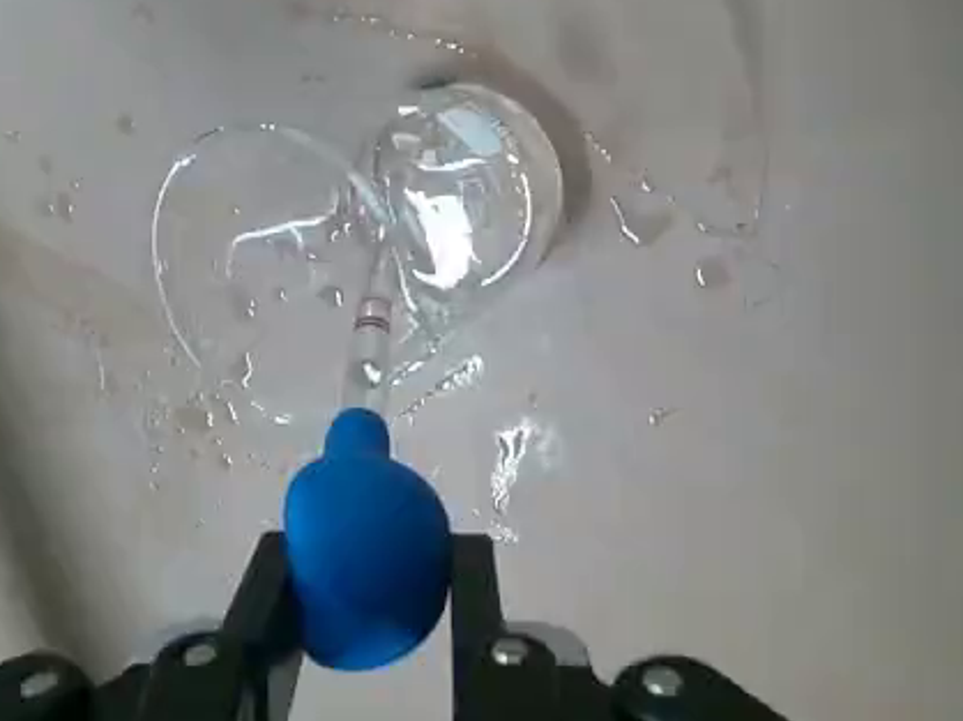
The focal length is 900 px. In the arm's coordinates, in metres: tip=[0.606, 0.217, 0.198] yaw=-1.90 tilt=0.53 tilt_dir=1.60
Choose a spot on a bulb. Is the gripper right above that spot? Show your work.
Bulb: pixel (367, 549)
Where the gripper would land: (673, 272)
Offset right in the image ≈ 0.007 m (measured in the arm's xy plane; from this camera angle, the point appears left of the landing spot)
Offset up in the image ≈ 0.017 m (measured in the arm's xy plane; from this camera angle, the point appears below the landing spot)
Image right, in the arm's axes = (cos(yaw), sin(yaw)) = (cos(-1.90), sin(-1.90)) = (-0.323, -0.946)
Image up, in the arm's axes = (-sin(yaw), cos(yaw)) = (0.946, -0.323)
Move = offset right · image right + offset up · image up = 0.007 · (-0.323, -0.946) + 0.017 · (0.946, -0.323) = (0.014, -0.012) m
Goal = tip + move = (0.606, 0.217) + (0.014, -0.012) = (0.620, 0.205) m
Distance to move = √(0.014² + (-0.012)²) = 0.018 m
Lined up (within 0.02 m)? 0.018 < 0.02, so yes
